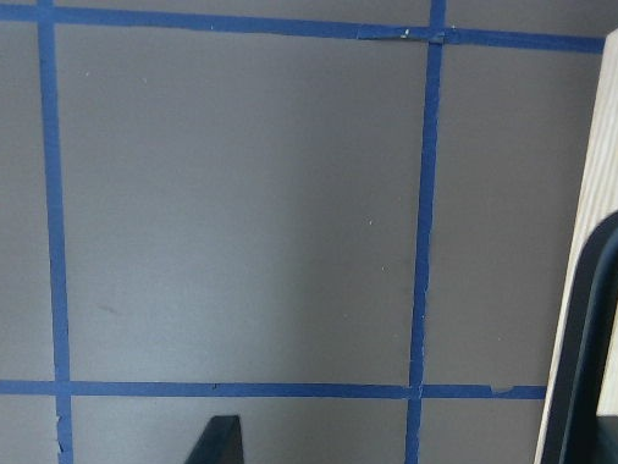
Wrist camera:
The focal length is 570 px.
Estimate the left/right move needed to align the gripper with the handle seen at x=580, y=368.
38 mm right

